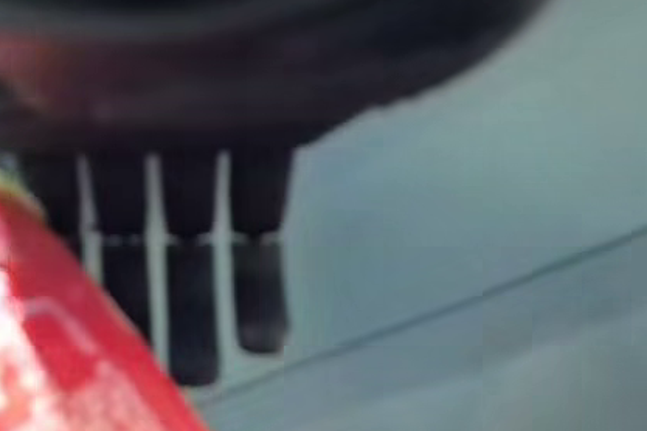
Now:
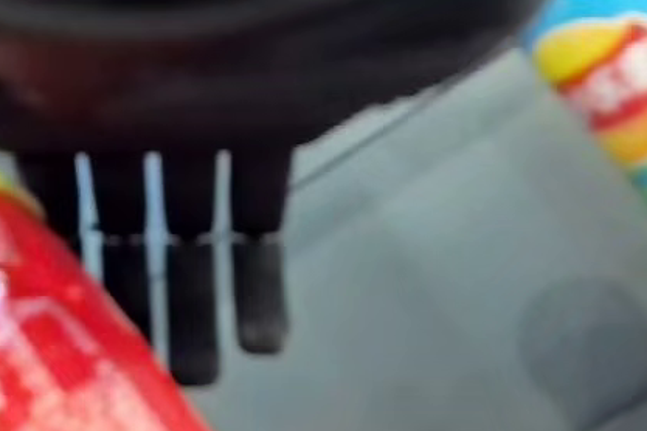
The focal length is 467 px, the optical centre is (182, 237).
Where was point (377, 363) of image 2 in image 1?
out of view
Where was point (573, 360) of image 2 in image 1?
out of view
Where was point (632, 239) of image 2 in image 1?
out of view
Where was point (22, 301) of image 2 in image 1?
moved
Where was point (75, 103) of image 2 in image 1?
on the gripper
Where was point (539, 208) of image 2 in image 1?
out of view
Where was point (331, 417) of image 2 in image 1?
out of view
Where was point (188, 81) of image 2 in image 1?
on the gripper
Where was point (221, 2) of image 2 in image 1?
on the gripper
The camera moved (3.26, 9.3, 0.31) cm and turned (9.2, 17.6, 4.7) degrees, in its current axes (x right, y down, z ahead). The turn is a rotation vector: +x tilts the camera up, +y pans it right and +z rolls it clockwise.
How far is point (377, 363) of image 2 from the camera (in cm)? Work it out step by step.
Match in image 1: out of view, so can't triangulate
Depth ≈ 28.9 cm
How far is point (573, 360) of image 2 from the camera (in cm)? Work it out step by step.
Match in image 1: out of view, so can't triangulate
Depth ≈ 26.9 cm
